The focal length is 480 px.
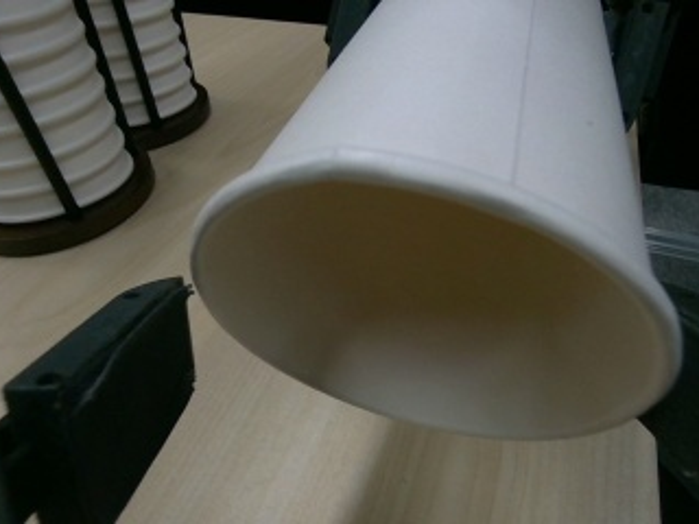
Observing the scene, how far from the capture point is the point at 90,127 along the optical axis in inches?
9.56

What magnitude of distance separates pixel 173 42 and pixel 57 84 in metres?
0.118

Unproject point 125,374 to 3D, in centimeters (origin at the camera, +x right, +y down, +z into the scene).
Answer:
(-3.4, 1.7, 7.3)

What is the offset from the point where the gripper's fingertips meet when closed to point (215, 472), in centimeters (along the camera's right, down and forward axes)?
(-5.8, 6.4, 4.7)

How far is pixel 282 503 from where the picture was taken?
152 mm

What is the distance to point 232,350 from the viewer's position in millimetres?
198

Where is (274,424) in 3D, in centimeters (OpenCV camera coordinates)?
(-2.7, 5.9, 17.2)

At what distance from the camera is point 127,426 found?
75 millimetres

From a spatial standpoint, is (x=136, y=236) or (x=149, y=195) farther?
(x=149, y=195)

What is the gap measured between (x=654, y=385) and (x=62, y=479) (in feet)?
0.273

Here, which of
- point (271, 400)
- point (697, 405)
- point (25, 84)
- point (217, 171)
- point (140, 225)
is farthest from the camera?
point (217, 171)

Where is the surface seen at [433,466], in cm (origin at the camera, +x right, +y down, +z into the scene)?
(2.8, 6.8, 15.8)

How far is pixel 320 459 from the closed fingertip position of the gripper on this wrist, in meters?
0.080

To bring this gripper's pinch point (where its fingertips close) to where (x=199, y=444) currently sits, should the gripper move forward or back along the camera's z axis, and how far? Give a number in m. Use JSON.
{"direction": "forward", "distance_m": 0.055}

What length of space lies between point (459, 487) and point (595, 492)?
0.043 meters

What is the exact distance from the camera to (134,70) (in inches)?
11.62

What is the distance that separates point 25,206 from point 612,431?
0.279 meters

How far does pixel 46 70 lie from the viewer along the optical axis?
215 millimetres

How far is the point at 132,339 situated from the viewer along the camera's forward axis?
7.5 cm

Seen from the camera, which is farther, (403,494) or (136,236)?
(136,236)

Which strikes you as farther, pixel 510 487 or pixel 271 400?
pixel 271 400

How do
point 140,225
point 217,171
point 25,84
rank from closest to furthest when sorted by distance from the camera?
point 25,84
point 140,225
point 217,171

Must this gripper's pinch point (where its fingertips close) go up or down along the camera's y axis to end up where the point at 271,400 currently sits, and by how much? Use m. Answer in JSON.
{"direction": "down", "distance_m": 0.045}

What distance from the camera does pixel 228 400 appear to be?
7.11 inches

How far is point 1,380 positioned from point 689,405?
22.8 centimetres

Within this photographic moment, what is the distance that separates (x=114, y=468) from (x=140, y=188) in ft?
0.756

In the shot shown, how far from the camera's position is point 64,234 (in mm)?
246
